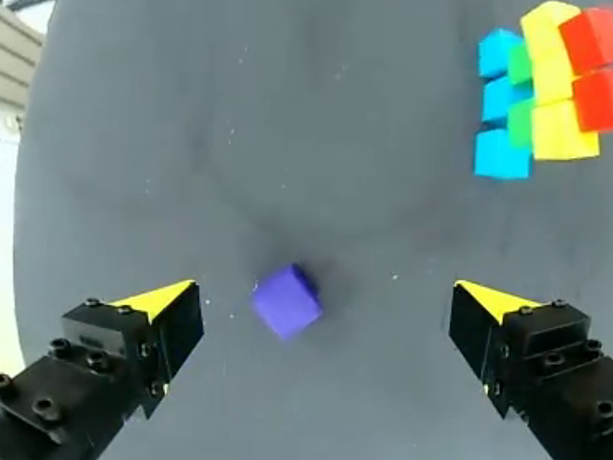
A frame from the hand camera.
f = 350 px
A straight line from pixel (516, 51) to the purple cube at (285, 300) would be 218mm long.
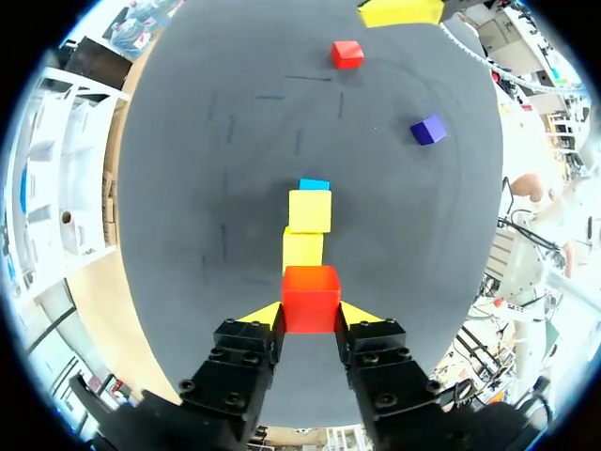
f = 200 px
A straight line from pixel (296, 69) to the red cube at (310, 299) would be 259mm long.
